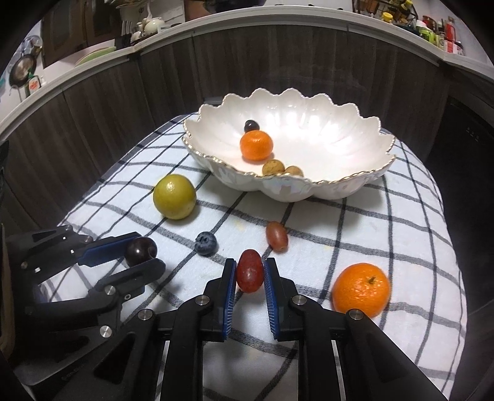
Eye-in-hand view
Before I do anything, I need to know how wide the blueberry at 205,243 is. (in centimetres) 2.1cm
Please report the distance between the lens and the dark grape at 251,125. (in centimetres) 29.2cm
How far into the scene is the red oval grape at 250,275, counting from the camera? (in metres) 0.109m
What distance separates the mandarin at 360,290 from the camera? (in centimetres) 10.4cm
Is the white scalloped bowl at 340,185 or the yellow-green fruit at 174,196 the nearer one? the white scalloped bowl
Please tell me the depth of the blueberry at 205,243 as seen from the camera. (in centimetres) 16.5cm
